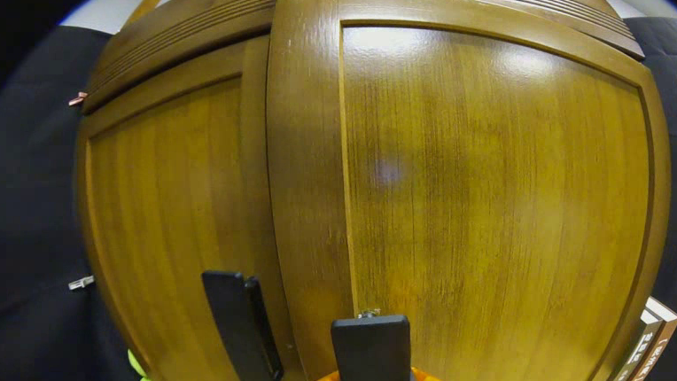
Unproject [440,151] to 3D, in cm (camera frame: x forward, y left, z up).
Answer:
(15.9, -5.9, 2.8)

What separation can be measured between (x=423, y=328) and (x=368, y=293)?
60 mm

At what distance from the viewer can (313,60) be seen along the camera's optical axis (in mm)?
149

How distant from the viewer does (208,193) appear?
0.222 meters

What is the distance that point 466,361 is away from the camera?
17.1 cm

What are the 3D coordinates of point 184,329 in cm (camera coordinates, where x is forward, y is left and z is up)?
(24.6, 17.7, -15.9)

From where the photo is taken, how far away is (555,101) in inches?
6.02

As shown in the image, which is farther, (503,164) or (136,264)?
(136,264)

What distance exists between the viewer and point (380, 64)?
0.161 meters

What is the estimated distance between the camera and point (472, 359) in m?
0.172

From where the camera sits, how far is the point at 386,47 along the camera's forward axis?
0.160 m

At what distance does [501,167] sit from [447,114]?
0.160ft

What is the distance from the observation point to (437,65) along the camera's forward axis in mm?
155

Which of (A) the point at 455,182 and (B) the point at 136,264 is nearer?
(A) the point at 455,182

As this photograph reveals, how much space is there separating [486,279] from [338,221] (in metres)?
0.125

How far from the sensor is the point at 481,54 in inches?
5.87

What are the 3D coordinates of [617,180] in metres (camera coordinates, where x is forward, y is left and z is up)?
(0.145, -0.216, 0.026)

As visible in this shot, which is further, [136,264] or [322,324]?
[136,264]

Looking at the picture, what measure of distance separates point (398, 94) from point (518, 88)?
0.259 feet

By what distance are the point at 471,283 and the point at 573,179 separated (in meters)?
0.121

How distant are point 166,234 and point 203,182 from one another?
0.237ft
